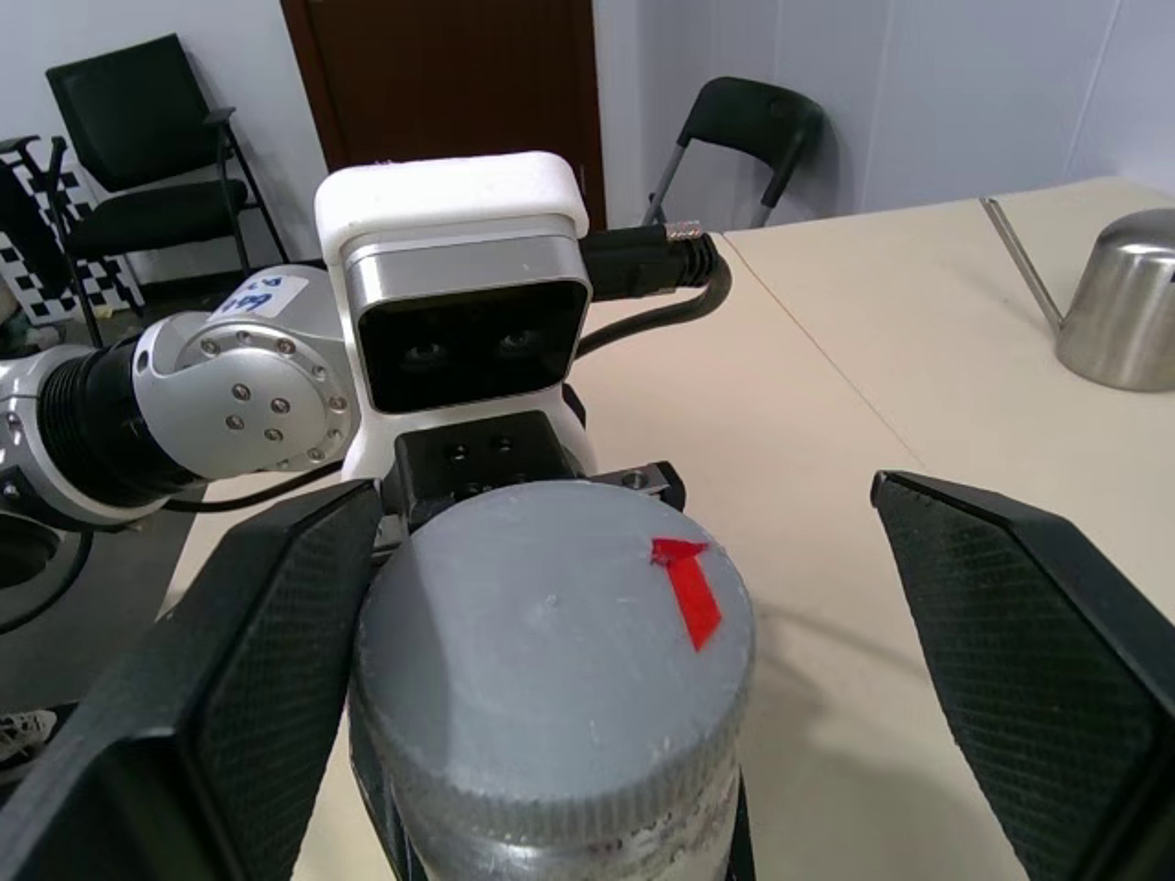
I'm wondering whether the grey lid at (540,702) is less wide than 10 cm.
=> yes
